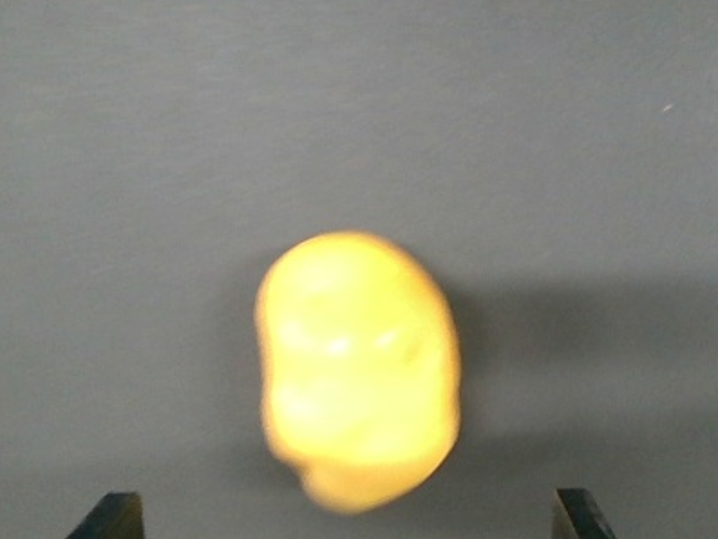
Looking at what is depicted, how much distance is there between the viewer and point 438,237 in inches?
10.38

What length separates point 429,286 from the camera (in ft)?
0.770

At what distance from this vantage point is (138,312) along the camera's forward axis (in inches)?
10.69

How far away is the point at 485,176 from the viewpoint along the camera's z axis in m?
0.260

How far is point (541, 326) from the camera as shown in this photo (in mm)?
265

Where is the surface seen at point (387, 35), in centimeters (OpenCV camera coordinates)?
(1.1, -8.6, 25.7)

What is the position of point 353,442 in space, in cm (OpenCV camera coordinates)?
(-0.2, 5.6, 22.6)

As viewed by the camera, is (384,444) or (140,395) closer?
(384,444)

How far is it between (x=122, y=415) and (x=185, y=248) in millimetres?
70

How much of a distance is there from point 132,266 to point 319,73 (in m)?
0.101

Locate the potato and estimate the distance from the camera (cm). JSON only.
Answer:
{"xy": [359, 371], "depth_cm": 22.4}

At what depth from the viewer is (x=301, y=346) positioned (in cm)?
22.6

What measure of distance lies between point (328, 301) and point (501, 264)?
7.6 cm

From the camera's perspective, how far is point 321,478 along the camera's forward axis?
0.232 meters

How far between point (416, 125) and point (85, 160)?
124mm

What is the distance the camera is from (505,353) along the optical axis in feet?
0.876

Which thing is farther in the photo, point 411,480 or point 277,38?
point 277,38

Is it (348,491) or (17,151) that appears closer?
(348,491)
